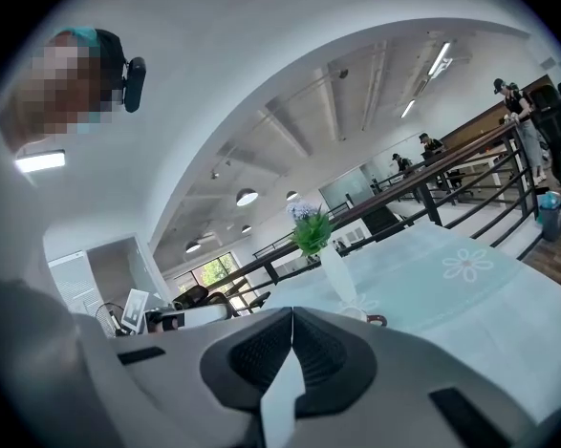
The distance between the camera and the surface at column 263, row 265 comes out to 1.24 meters.
The camera sees the surface at column 414, row 196 at a depth of 2.97 meters.
The distance between the camera and the surface at column 215, row 233 comes out to 5.05 meters.
The distance between the camera and the surface at column 419, row 232 comes out to 0.53 meters.
The surface at column 338, row 154 is at a depth of 4.98 meters.
The surface at column 264, row 116 lies at roughly 2.66 meters from the camera.
The distance from the surface at column 338, row 154 to the surface at column 215, row 233 is 5.47 meters.
